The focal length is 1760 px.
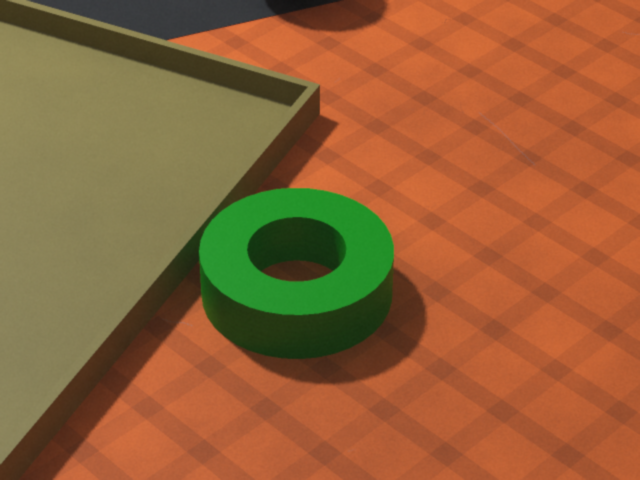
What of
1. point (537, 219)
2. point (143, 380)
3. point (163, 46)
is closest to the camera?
point (143, 380)

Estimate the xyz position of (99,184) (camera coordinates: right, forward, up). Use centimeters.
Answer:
(-7.7, 61.8, 1.9)

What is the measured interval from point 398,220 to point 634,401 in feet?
0.365

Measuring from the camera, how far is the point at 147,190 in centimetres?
61.6

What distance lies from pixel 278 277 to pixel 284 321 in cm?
4.2

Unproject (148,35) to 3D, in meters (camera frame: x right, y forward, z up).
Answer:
(-0.065, 0.671, 0.078)

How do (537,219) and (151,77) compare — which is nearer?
(537,219)

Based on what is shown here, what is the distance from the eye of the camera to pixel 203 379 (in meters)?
0.550

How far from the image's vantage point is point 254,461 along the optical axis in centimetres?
52.3

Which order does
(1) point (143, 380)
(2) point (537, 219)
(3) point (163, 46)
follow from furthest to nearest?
(3) point (163, 46), (2) point (537, 219), (1) point (143, 380)

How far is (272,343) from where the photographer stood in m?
0.553

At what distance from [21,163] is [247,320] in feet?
0.408

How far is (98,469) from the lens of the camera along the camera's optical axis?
521 millimetres

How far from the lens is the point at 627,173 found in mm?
630

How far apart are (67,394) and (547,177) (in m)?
0.197

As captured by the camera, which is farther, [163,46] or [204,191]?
[163,46]

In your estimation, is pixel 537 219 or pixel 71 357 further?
pixel 537 219

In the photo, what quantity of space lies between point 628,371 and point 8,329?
196mm

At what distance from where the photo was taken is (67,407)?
0.533 metres

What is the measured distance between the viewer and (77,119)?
64.7 centimetres

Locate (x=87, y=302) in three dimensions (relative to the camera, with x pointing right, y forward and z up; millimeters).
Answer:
(-75, 571, -20)

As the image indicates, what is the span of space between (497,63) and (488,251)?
0.112 metres

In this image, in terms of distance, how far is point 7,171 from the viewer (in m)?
0.624
